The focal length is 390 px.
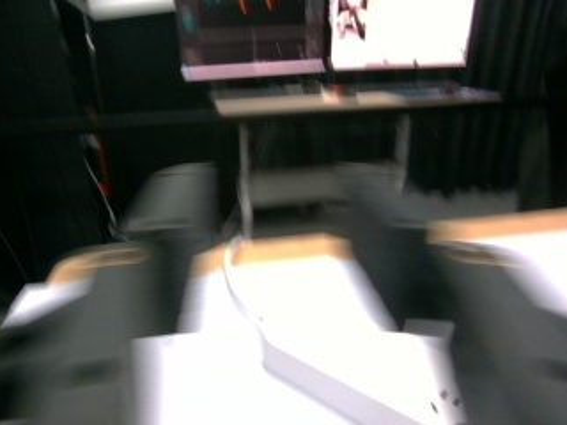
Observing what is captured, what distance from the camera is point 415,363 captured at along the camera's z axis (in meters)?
0.27

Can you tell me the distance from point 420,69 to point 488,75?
805mm

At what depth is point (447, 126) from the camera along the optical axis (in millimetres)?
2650

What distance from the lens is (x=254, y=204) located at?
204.6 cm

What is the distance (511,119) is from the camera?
2.69 meters

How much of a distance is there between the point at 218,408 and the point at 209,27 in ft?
5.34

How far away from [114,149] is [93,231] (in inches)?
31.05

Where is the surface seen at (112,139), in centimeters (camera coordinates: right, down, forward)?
(-97.7, -42.1, 211.1)

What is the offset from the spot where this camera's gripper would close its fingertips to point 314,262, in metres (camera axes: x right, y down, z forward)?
(0.037, 0.058, 0.351)

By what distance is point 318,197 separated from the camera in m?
2.10

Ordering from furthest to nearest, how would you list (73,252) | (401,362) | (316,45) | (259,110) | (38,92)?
(316,45), (73,252), (38,92), (259,110), (401,362)

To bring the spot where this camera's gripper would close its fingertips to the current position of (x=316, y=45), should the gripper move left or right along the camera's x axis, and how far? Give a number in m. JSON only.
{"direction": "right", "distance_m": 0.143}

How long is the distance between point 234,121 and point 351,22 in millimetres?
917

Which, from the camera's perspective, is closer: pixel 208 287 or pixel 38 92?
pixel 208 287

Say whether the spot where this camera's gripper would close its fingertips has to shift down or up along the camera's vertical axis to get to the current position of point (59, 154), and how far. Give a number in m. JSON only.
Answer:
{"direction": "up", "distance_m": 0.214}

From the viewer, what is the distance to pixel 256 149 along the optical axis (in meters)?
2.36

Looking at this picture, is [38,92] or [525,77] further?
[525,77]

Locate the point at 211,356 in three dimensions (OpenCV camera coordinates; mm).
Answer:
(-59, 118, 310)

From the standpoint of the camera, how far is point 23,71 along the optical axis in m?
1.26

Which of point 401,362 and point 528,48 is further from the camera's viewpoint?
point 528,48

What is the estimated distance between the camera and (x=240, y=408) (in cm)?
26.5

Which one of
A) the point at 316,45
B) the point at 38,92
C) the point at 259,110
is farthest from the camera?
the point at 316,45

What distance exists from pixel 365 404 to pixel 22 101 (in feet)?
4.93

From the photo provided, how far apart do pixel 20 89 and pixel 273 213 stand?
1599 mm

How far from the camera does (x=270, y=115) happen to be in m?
1.17

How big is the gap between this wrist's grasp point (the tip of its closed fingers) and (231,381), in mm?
219

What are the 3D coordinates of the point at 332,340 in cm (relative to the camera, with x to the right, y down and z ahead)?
(3.5, 9.5, 28.8)
